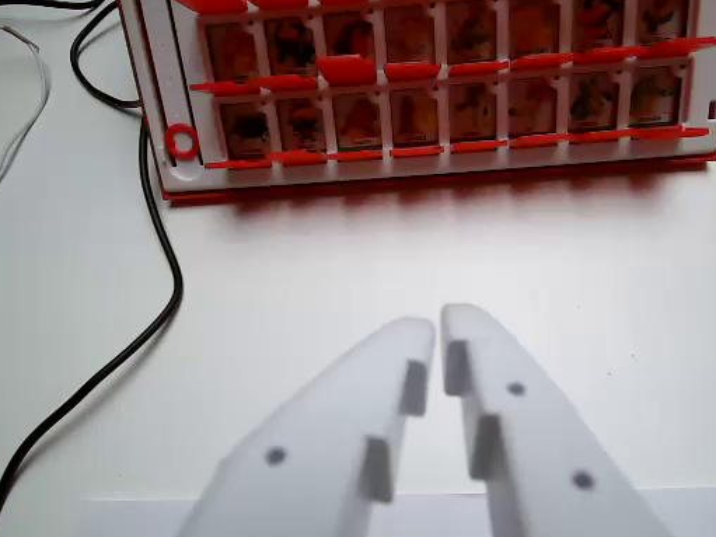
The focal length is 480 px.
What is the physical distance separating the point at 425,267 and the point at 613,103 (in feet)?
0.437

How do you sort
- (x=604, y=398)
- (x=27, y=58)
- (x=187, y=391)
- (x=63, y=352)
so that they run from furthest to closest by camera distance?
(x=27, y=58), (x=63, y=352), (x=187, y=391), (x=604, y=398)

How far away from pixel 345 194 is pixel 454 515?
0.176m

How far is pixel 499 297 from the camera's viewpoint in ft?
0.784

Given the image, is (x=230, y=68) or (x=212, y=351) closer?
(x=212, y=351)

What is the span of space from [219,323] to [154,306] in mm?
39

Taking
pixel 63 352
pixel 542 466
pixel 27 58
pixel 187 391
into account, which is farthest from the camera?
pixel 27 58

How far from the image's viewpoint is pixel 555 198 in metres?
0.263

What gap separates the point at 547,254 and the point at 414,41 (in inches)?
5.19

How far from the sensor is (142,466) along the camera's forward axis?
22.5 centimetres

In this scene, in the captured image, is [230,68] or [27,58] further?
[27,58]

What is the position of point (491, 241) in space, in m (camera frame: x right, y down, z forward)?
(0.071, -0.014, 0.256)

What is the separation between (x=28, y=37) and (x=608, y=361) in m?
0.480

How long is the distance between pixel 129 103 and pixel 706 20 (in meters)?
0.347

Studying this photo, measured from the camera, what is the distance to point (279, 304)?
0.838 feet

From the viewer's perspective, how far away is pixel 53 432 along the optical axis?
239 millimetres

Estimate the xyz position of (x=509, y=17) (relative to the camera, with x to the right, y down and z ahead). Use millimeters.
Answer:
(77, -128, 246)

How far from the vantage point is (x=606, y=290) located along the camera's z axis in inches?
9.14

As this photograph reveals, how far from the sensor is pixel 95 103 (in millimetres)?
355

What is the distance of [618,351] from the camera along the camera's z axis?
217mm

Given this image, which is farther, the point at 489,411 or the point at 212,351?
the point at 212,351

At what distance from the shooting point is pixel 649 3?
23.6 centimetres

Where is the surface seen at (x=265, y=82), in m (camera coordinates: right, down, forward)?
(-0.047, -0.096, 0.254)
